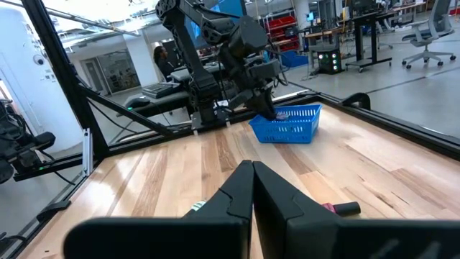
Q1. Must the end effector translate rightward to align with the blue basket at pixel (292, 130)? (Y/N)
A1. Y

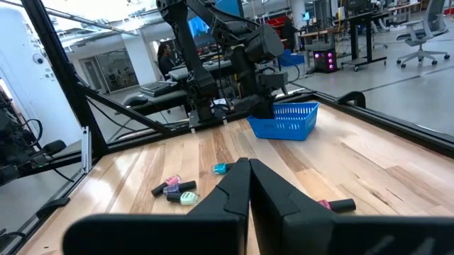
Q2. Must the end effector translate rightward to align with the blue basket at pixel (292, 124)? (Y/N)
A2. Y

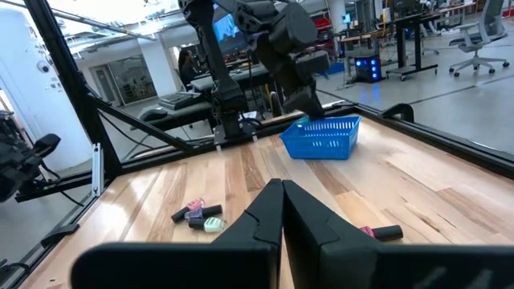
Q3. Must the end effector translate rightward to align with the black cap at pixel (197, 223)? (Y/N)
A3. N

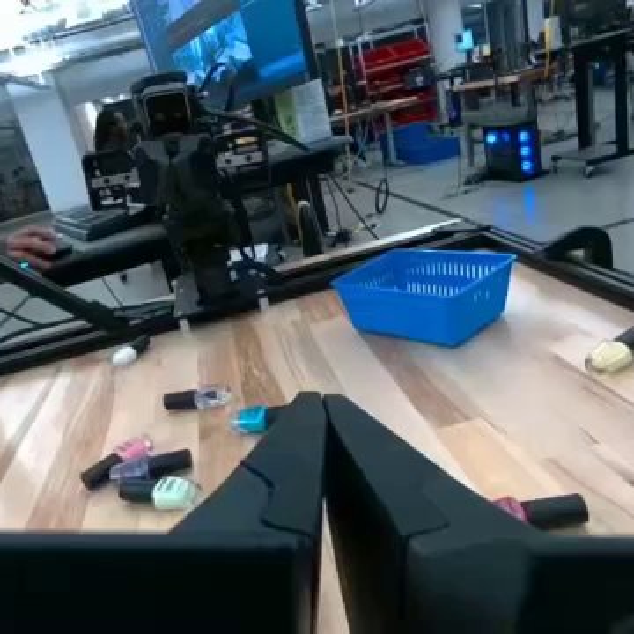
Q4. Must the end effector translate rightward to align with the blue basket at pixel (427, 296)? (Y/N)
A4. Y

